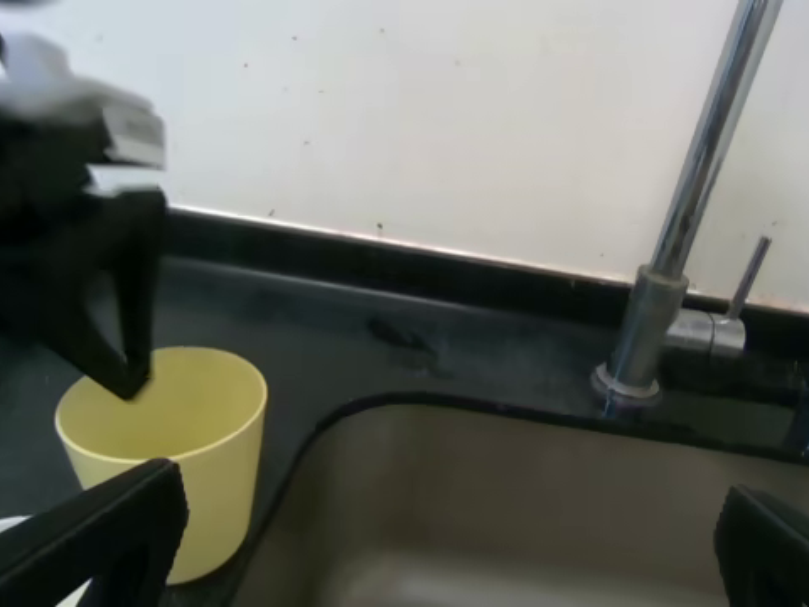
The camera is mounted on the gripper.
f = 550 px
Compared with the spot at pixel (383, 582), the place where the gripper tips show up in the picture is higher.
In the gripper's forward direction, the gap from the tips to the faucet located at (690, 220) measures 11.4in.
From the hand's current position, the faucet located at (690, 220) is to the right.
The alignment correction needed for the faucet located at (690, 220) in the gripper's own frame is 6.1in to the right and 1.8in down.
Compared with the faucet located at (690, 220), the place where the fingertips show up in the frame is lower.
